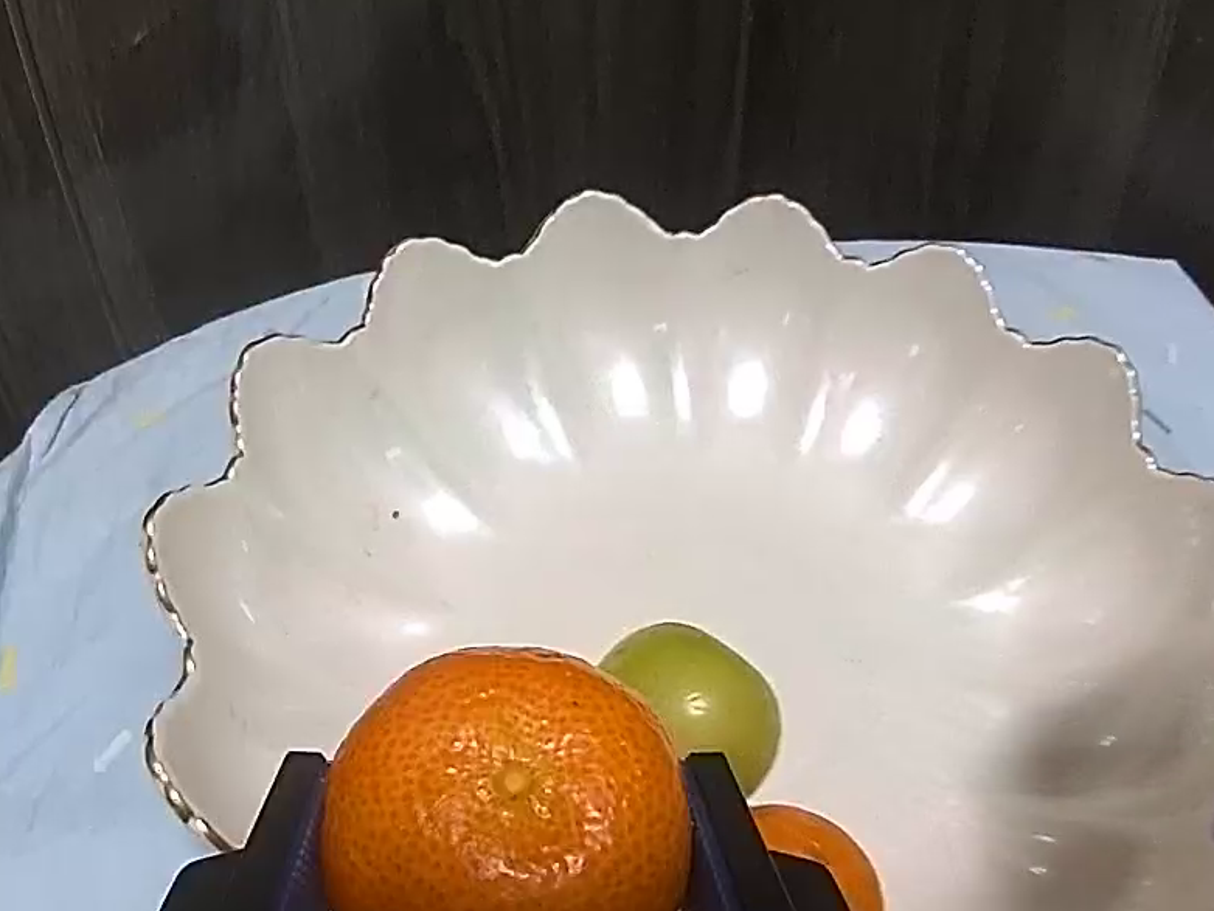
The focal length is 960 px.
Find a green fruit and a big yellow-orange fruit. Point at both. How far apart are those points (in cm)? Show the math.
Green fruit: pixel (708, 694), depth ≈ 20.3 cm
Big yellow-orange fruit: pixel (509, 848), depth ≈ 9.3 cm
Gap across the image ≈ 4.4 cm
Depth gap = 20.3 − 9.3 = 11.0 cm
Distance = √(gap across the image² + depth gap²) = √(4.4² + 11.0²) = 11.8 cm
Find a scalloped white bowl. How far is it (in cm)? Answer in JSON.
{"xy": [811, 455], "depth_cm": 30.2}
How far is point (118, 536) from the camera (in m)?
0.300
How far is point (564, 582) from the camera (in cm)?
28.2
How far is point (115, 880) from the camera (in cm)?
22.3
